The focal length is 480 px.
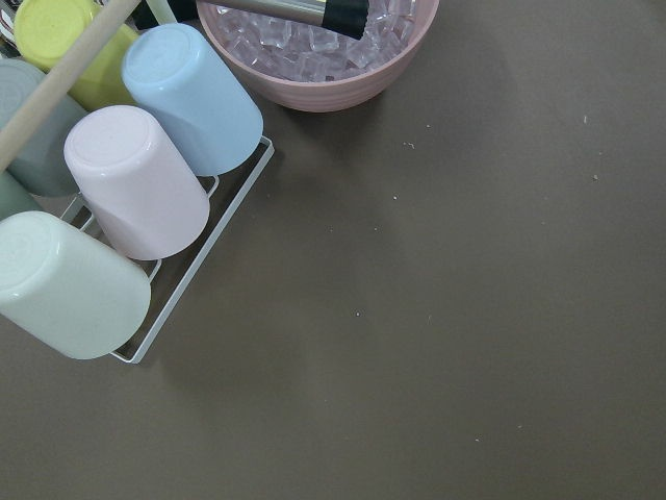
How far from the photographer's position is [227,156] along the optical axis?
347 millimetres

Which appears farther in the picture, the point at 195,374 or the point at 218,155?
the point at 195,374

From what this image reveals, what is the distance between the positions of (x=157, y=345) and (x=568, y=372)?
0.34 m

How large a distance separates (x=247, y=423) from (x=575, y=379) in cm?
26.4

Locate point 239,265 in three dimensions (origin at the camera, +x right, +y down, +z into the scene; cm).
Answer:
(-8.2, 1.1, 42.4)

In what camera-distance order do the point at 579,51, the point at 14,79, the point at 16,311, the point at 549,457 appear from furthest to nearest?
the point at 579,51
the point at 549,457
the point at 14,79
the point at 16,311

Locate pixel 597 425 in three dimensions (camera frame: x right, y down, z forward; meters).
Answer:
(0.205, 0.134, 0.375)

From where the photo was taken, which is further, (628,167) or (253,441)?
(628,167)

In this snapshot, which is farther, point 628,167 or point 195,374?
point 628,167

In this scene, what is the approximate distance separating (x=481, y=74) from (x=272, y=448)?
39.0 centimetres

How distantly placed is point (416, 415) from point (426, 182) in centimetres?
20.1

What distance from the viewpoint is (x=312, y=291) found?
414 millimetres

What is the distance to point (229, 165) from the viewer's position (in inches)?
13.92

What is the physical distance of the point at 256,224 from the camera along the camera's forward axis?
0.43 meters

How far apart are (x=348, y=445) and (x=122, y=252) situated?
221 millimetres

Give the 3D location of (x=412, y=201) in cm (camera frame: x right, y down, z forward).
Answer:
(7.1, -4.6, 43.5)

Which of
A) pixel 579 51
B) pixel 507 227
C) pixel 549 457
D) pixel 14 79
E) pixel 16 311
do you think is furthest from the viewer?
pixel 579 51

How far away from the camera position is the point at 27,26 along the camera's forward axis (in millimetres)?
314

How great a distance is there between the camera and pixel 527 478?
366 mm

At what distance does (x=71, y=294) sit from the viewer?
0.901 feet

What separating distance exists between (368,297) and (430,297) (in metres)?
0.05

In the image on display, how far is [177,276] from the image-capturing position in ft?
1.39

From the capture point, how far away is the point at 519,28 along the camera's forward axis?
19.13 inches
